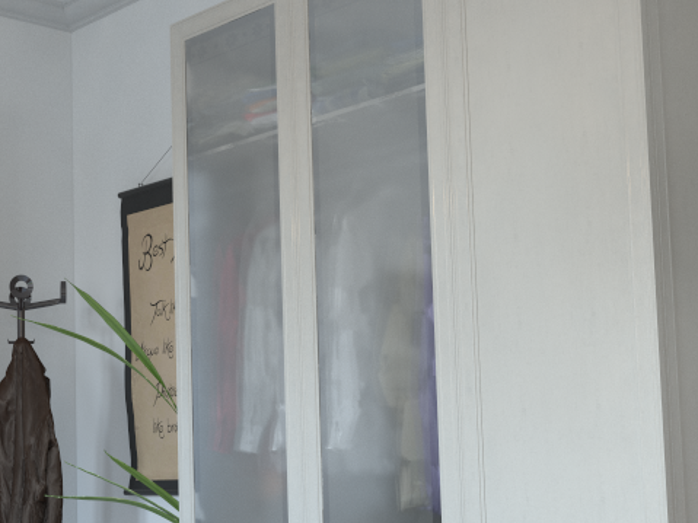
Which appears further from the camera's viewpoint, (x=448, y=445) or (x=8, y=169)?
(x=8, y=169)

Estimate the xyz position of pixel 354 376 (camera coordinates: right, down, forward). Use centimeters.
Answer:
(2, 47, 523)

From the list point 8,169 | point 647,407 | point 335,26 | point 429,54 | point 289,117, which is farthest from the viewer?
point 335,26

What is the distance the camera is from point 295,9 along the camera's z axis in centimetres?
316

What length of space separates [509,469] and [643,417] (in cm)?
33

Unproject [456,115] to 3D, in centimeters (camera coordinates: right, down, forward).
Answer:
(23, -31, 276)

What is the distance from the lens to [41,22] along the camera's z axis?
16.9 ft

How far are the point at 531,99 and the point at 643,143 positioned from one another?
287mm

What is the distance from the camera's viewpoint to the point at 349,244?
17.9 feet

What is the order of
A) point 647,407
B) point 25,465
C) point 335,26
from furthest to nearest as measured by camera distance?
point 335,26 → point 25,465 → point 647,407

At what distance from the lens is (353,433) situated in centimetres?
516

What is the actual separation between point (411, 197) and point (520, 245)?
2.77m

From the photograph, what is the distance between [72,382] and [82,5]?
4.84ft

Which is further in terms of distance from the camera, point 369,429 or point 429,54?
point 369,429

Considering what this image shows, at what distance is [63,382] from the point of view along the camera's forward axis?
4999 millimetres

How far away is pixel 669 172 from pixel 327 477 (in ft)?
11.2

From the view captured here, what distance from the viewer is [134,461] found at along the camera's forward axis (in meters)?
4.70

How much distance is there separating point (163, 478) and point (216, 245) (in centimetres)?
188

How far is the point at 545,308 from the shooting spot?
2.56 metres

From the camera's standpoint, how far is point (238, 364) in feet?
19.1

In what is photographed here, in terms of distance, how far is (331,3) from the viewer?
20.0ft

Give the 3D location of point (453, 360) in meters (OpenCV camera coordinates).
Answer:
(0.22, 0.21, 2.71)

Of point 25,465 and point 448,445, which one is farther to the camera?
point 25,465
